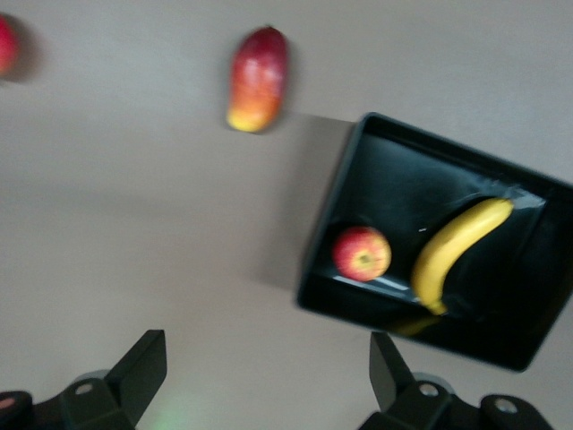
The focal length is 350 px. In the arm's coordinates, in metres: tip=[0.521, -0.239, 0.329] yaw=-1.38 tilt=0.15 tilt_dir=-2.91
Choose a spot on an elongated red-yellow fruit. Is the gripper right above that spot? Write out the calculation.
Elongated red-yellow fruit: pixel (260, 66)
Going straight down, the gripper lands at: (280, 207)
Gap right in the image ≈ -0.016 m
Gap up in the image ≈ 0.175 m
Image right, in the arm's axes = (cos(yaw), sin(yaw)) = (cos(-1.38), sin(-1.38)) = (0.190, -0.982)
Image up, in the arm's axes = (-sin(yaw), cos(yaw)) = (0.982, 0.190)
Move = gap right × image right + gap up × image up = -0.016 × (0.190, -0.982) + 0.175 × (0.982, 0.190) = (0.169, 0.049) m
New position = tip + move = (0.521, -0.239) + (0.169, 0.049) = (0.690, -0.190) m
Length of the move = √(0.169² + 0.049²) = 0.176 m
Lined up (within 0.02 m)? 0.176 ≥ 0.02, so no
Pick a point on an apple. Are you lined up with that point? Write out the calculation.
Apple: pixel (361, 250)
Going straight down, the gripper lands at: (280, 207)
Gap right in the image ≈ 0.101 m
Gap up in the image ≈ -0.044 m
Image right, in the arm's axes = (cos(yaw), sin(yaw)) = (cos(-1.38), sin(-1.38)) = (0.190, -0.982)
Image up, in the arm's axes = (-sin(yaw), cos(yaw)) = (0.982, 0.190)
Move = gap right × image right + gap up × image up = 0.101 × (0.190, -0.982) + (-0.044) × (0.982, 0.190) = (-0.024, -0.108) m
New position = tip + move = (0.521, -0.239) + (-0.024, -0.108) = (0.497, -0.347) m
Length of the move = √((-0.024)² + (-0.108)²) = 0.111 m
Lined up (within 0.02 m)? 0.111 ≥ 0.02, so no
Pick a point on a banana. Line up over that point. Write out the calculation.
Banana: pixel (482, 219)
Going straight down, the gripper lands at: (280, 207)
Gap right in the image ≈ 0.270 m
Gap up in the image ≈ -0.014 m
Image right, in the arm's axes = (cos(yaw), sin(yaw)) = (cos(-1.38), sin(-1.38)) = (0.190, -0.982)
Image up, in the arm's axes = (-sin(yaw), cos(yaw)) = (0.982, 0.190)
Move = gap right × image right + gap up × image up = 0.270 × (0.190, -0.982) + (-0.014) × (0.982, 0.190) = (0.038, -0.268) m
New position = tip + move = (0.521, -0.239) + (0.038, -0.268) = (0.559, -0.507) m
Length of the move = √(0.038² + (-0.268)²) = 0.271 m
Lined up to begin with (within 0.02 m)? 0.271 ≥ 0.02, so no
